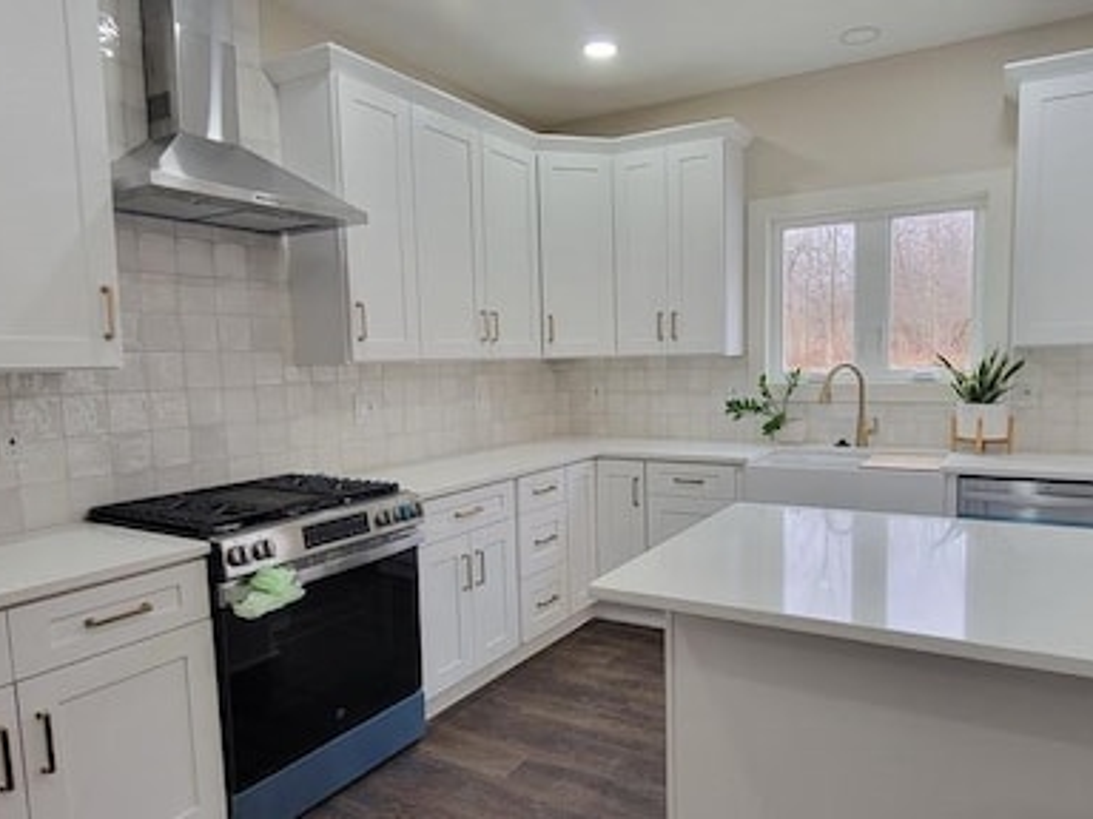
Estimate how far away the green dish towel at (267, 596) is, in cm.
195.4
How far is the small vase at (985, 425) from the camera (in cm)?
314.6
